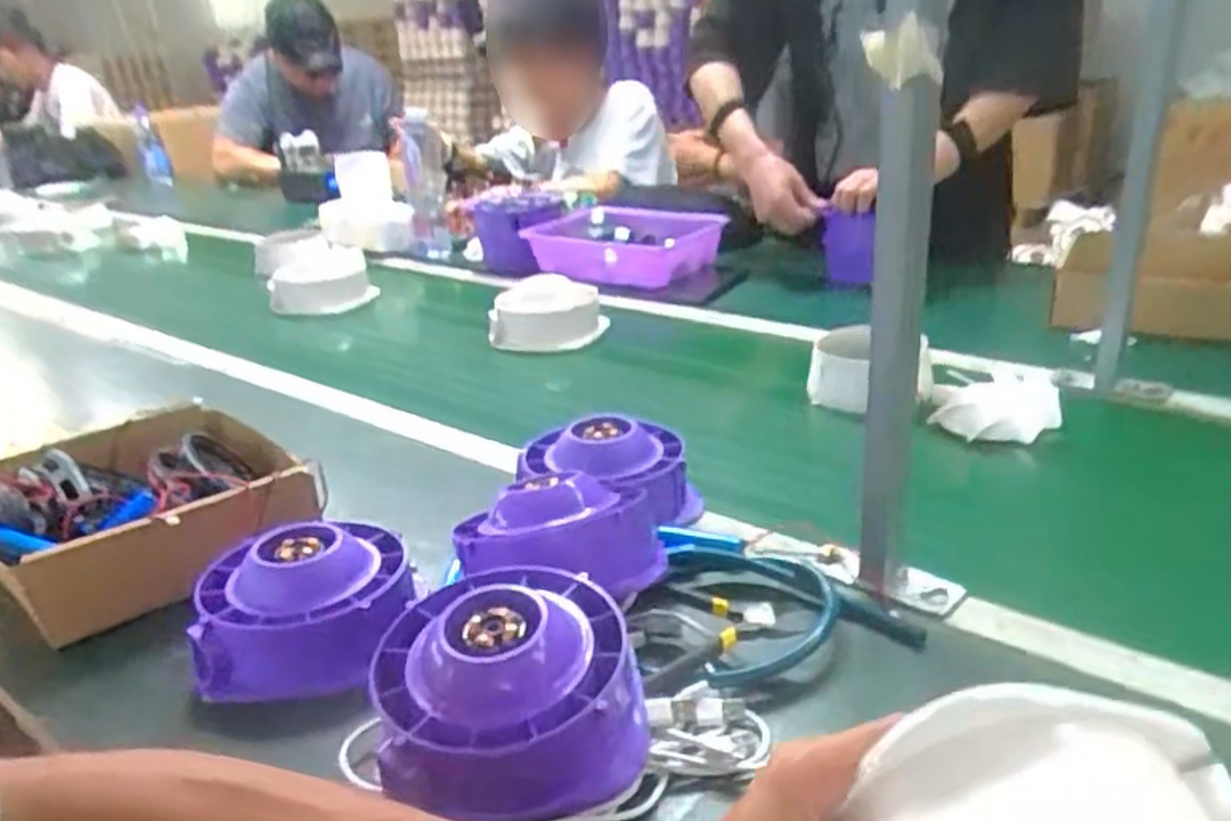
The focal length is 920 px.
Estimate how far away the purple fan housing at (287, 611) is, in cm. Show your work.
Opposite edges: (191, 595), (418, 595)
Physical span ~ 14.6 cm
Span in the image = 418 - 191 = 227 px
Depth = focal length * physical span / span in the image = 920 * 14.6 / 227 = 59.2 cm
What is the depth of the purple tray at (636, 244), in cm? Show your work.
Opposite edges: (519, 233), (719, 248)
Physical span ~ 32.8 cm
Span in the image = sqrt((719 - 519)**2 + (248 - 233)**2) = 201 px
Depth = focal length * physical span / span in the image = 920 * 32.8 / 201 = 150.1 cm
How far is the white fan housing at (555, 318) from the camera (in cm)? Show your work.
Opposite edges: (488, 319), (608, 319)
Physical span ~ 16.2 cm
Span in the image = 608 - 488 = 120 px
Depth = focal length * physical span / span in the image = 920 * 16.2 / 120 = 124.2 cm
